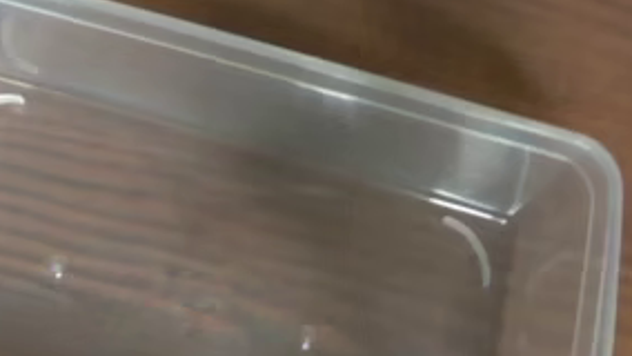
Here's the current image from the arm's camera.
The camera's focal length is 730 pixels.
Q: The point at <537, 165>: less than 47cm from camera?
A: Yes.
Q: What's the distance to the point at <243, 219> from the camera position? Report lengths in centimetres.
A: 35.6cm.
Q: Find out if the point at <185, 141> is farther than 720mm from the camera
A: No.
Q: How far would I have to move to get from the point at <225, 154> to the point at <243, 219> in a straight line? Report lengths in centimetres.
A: 3.3cm.
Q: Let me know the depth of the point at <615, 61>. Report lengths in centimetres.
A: 38.6cm.
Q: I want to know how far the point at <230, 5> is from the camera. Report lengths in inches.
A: 15.2in.
